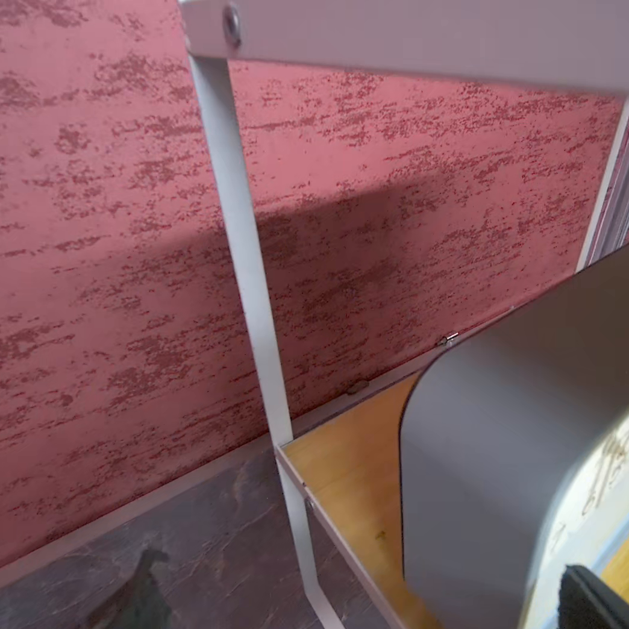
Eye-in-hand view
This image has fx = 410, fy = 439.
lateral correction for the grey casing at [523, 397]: right
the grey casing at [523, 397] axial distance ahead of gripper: 19 millimetres
